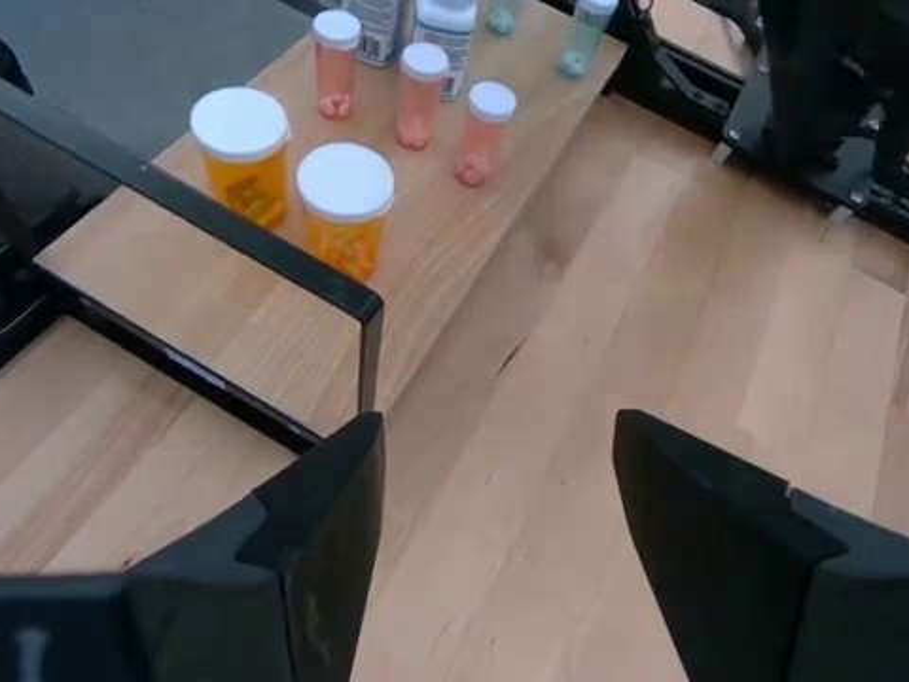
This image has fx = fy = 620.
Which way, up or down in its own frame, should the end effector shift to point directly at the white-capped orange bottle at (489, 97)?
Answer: up
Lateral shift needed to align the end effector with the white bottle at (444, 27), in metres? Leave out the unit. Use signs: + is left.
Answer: 0.02
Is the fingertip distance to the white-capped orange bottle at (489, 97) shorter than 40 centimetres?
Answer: Yes
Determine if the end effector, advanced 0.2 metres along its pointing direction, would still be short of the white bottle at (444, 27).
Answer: Yes
